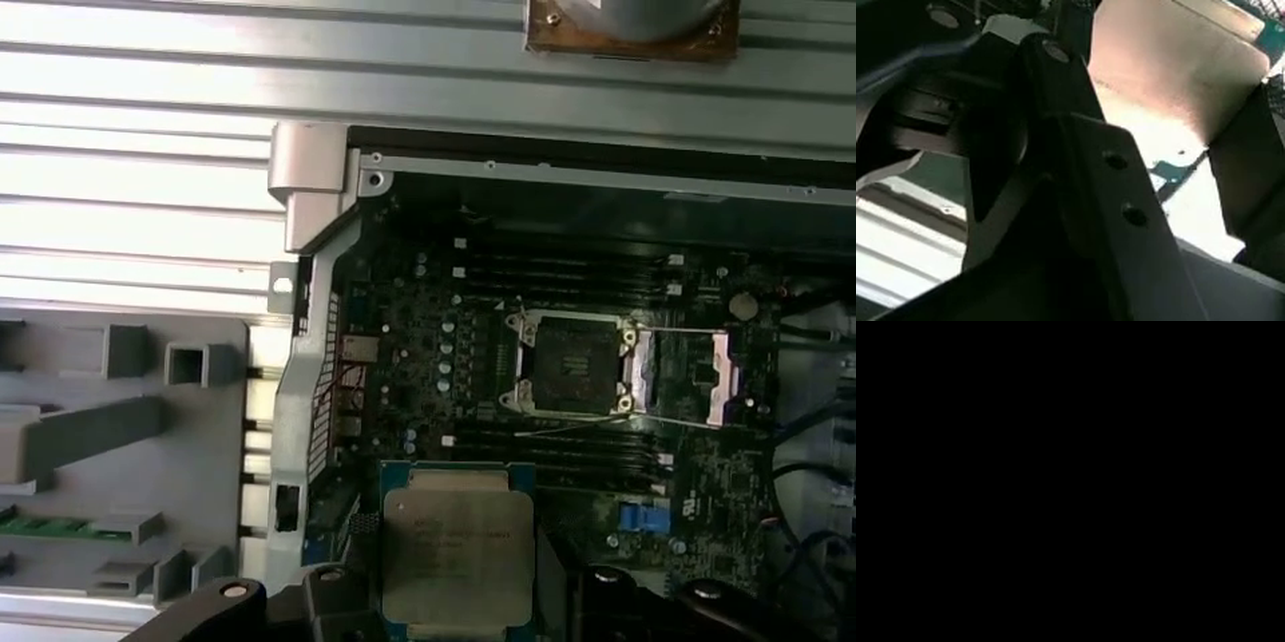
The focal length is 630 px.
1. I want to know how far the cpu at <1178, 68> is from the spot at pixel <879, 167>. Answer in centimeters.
roughly 7.1 cm
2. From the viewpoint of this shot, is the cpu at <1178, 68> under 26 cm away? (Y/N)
Y
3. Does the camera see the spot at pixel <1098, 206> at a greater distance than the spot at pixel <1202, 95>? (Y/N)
N
